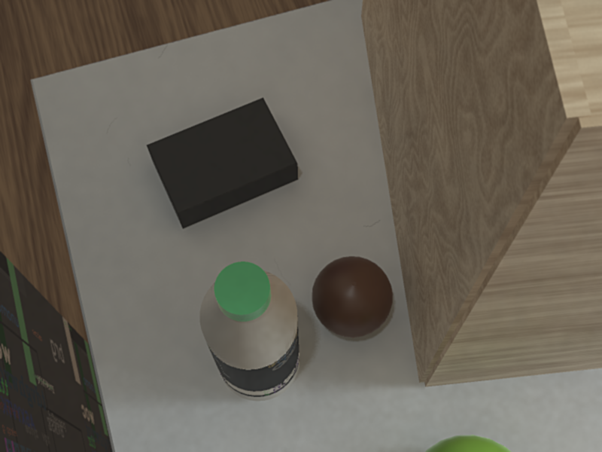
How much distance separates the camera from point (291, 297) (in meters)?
0.50

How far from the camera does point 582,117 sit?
0.26 m

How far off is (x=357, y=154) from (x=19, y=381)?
0.47 m

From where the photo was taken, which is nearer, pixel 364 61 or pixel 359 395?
pixel 359 395

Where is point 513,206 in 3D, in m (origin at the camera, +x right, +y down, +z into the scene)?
(0.080, -0.008, 0.320)

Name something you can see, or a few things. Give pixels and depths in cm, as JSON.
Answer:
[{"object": "box", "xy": [223, 162], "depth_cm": 63.4}, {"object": "bottle", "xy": [252, 331], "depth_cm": 47.1}]

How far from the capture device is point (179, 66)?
2.299 feet

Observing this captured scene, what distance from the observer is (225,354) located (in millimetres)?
488

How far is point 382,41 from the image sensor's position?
61.1 centimetres

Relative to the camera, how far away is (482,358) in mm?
533

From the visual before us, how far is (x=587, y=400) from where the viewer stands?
23.33 inches

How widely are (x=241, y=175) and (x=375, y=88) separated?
0.439ft

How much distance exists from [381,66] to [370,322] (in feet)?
0.63

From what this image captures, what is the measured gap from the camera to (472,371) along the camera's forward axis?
566 mm

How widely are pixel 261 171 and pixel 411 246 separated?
13.0 cm

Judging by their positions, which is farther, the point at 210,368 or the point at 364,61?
the point at 364,61

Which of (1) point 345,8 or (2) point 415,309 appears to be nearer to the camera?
(2) point 415,309

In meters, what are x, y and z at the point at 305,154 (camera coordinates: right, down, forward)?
(0.004, -0.056, 0.668)
